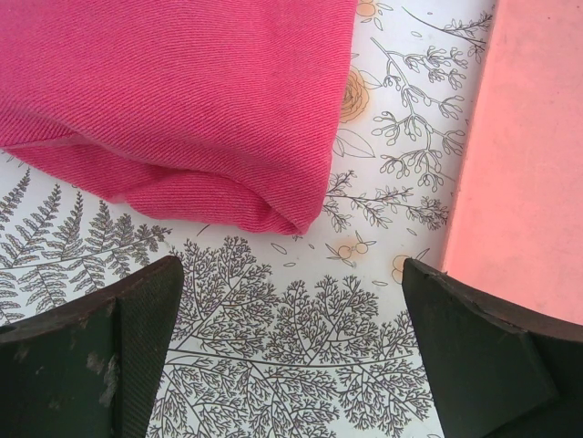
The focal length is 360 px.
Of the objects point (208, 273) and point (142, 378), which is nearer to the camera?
point (142, 378)

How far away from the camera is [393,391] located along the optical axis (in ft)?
0.539

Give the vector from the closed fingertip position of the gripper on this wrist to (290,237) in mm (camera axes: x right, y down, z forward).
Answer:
(0, -10, 33)

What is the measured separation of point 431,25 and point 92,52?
0.641ft

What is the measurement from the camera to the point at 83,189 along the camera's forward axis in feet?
0.596

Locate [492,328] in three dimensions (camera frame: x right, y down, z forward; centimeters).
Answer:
(4.7, 2.5, 8.1)

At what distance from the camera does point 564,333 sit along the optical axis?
0.232 feet

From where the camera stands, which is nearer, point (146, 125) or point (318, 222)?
point (146, 125)

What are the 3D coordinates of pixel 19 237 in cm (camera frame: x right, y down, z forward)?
(-13.4, 0.9, 17.7)

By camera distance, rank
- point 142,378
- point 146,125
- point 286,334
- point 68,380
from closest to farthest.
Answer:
1. point 68,380
2. point 142,378
3. point 146,125
4. point 286,334

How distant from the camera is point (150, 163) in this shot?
16.1 cm

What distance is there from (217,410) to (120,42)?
0.538ft

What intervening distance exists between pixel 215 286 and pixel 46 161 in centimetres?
10.2

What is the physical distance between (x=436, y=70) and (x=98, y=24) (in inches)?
7.14

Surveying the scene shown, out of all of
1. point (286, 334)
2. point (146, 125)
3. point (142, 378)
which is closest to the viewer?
point (142, 378)

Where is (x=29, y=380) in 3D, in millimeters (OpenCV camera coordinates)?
(-46, 29, 64)

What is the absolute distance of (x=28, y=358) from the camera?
2.49 inches

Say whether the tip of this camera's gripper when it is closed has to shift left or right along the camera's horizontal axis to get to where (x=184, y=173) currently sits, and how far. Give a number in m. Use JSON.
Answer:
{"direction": "left", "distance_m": 0.049}

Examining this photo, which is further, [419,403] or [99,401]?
[419,403]

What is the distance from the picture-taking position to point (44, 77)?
14.2 cm

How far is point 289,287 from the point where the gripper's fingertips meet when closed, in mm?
30

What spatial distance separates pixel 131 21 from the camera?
0.150 metres

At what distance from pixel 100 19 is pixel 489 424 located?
0.636ft

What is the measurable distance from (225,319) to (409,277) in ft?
0.285

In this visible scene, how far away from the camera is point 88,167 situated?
0.173 metres

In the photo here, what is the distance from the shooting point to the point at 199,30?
0.159 meters

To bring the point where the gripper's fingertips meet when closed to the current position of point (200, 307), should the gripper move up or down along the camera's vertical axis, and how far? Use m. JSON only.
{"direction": "down", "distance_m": 0.023}
